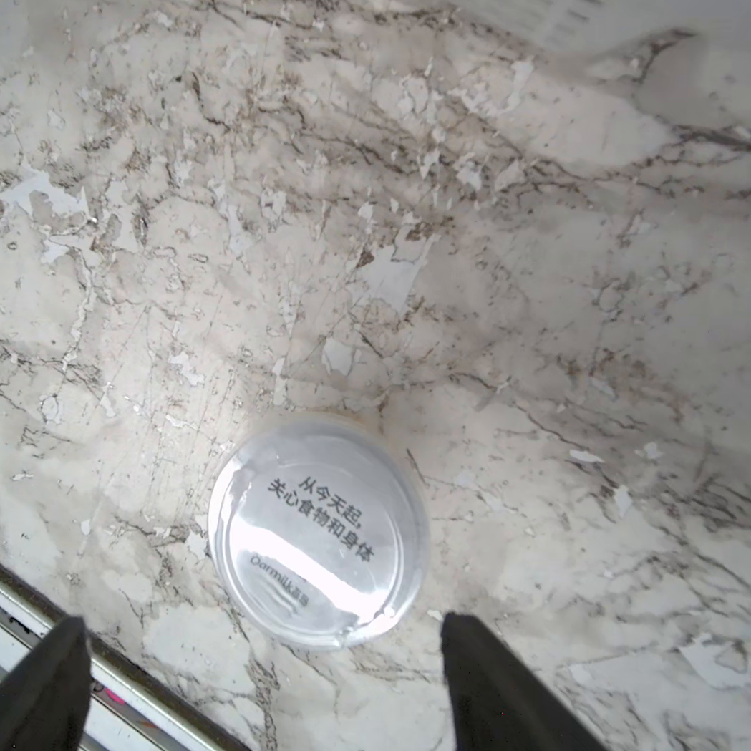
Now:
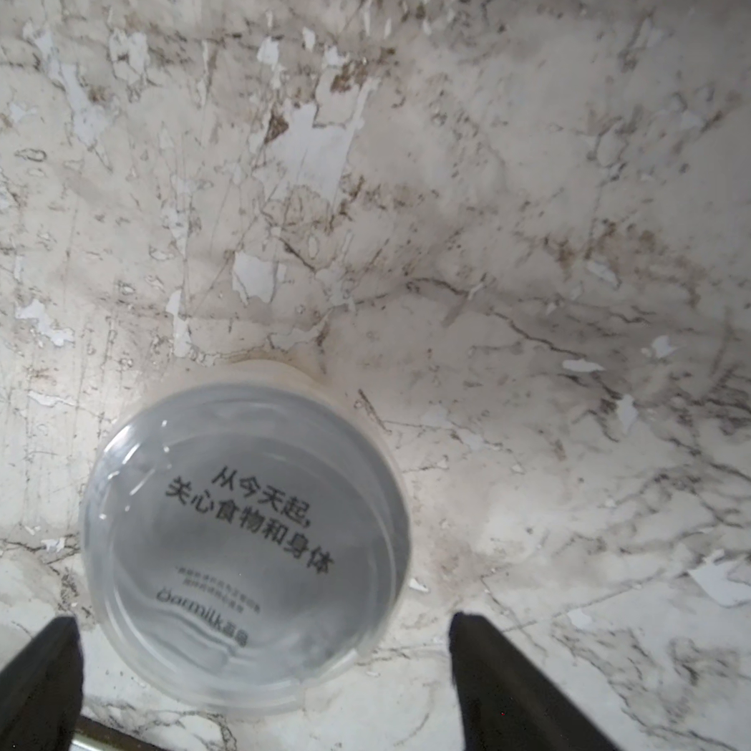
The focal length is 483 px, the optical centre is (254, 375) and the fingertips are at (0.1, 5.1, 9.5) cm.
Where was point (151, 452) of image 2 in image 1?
[261, 459]
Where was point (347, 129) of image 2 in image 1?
[415, 265]
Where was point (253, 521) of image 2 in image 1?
[322, 518]
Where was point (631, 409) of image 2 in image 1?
[627, 497]
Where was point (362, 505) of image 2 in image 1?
[399, 524]
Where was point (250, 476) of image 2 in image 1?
[324, 486]
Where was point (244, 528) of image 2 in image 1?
[315, 522]
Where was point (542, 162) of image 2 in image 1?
[557, 302]
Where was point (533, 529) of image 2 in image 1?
[541, 585]
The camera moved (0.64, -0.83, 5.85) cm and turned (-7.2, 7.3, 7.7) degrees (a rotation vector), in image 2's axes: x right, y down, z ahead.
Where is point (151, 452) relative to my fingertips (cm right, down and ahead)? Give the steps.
Same point in image 1: (261, 459)
Lens distortion: small
Without the rotation = (261, 459) rotated by (7.2, -7.3, -7.7) degrees = (207, 400)
Parallax in x = 207 - 151 = 56 px
Pixels from centre = 207 - 254 = -47 px
Depth = (focal length * move right - pixels from centre * move ahead) / parallax = (483 * 0.64 - (-47) * 5.85) / 56 = (309.12 - (-274.95)) / 56 = 584.07 / 56 = 10.4 cm
Right of the camera ≈ -2.2 cm
Down from the camera ≈ 1.5 cm
From the fingertips = (right, down, depth) - fingertips = (-2.2, 1.5, 10.4) - (0.1, 5.1, 9.5) = (-2.3, -3.6, 0.9) cm
Between the fingers? no
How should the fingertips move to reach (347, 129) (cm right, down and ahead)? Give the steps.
Same point in image 1: (415, 265)
Lens distortion: small, but non-square pixels can throw off triangulation
Estimated depth ≈ 13.3 cm
Right of the camera ≈ 2.6 cm
Down from the camera ≈ -6.3 cm
From the fingertips = (right, down, depth) - fingertips = (2.6, -6.3, 13.3) - (0.1, 5.1, 9.5) = (2.5, -11.4, 3.8) cm
Between the fingers? no
